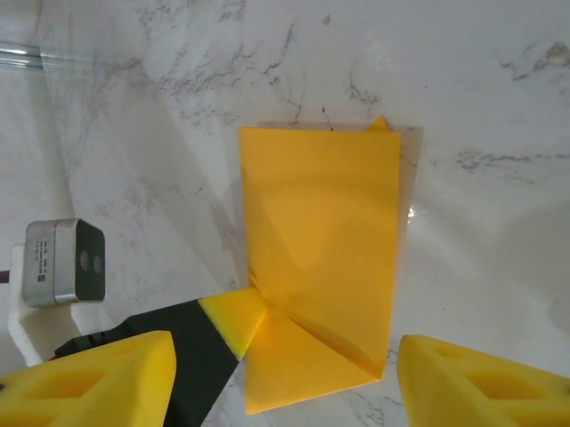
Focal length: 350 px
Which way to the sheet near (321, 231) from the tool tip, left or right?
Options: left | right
right
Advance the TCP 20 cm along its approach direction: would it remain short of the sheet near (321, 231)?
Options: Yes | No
No
